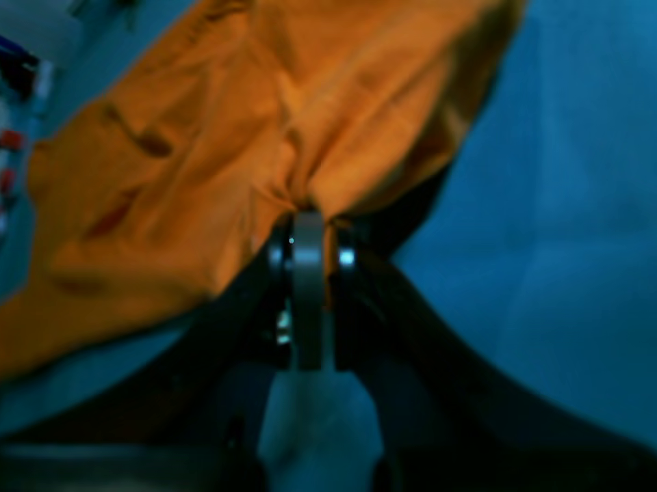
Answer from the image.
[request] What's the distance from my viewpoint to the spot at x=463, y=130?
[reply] 174 mm
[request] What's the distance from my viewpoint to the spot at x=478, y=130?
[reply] 173 mm
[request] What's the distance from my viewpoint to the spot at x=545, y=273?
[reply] 149 mm
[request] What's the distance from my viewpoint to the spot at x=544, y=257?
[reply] 150 mm
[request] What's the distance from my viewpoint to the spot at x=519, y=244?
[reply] 156 mm
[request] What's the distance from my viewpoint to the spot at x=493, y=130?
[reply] 170 mm
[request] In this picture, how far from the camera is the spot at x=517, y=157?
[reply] 162 mm
